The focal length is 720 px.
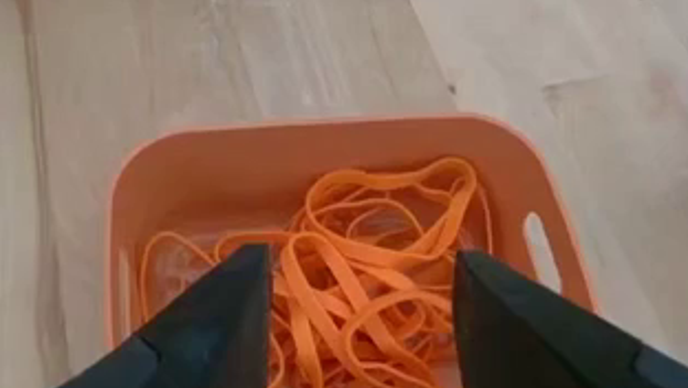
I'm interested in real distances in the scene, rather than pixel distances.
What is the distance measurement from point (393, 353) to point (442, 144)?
0.079 metres

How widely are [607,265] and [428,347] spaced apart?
0.337 feet

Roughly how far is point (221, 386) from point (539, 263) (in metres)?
0.227

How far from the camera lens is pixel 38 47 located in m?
0.316

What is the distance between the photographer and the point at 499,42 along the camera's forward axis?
36.6 centimetres

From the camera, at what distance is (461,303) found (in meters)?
0.103

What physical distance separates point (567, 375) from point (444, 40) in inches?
11.91

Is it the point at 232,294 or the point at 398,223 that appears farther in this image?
the point at 398,223

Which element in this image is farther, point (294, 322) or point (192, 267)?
point (192, 267)

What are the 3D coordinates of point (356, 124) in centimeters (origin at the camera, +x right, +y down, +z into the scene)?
(0.4, -2.5, 25.7)

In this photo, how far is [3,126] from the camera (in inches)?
11.59

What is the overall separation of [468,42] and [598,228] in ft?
0.363

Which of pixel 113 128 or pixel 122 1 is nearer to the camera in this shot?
pixel 113 128

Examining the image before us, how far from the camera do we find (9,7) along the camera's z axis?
32.4cm

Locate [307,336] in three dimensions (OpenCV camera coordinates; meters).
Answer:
(-0.013, 0.048, 0.245)

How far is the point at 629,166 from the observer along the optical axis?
34.2cm

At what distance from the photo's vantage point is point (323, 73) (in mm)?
336

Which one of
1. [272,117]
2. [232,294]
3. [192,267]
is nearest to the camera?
[232,294]

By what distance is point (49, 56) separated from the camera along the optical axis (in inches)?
12.38

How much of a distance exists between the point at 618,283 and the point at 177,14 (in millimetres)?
234

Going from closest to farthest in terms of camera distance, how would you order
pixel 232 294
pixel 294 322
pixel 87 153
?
1. pixel 232 294
2. pixel 294 322
3. pixel 87 153

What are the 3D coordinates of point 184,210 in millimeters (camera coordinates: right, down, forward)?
(-60, 6, 266)

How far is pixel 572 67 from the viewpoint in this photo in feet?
1.199
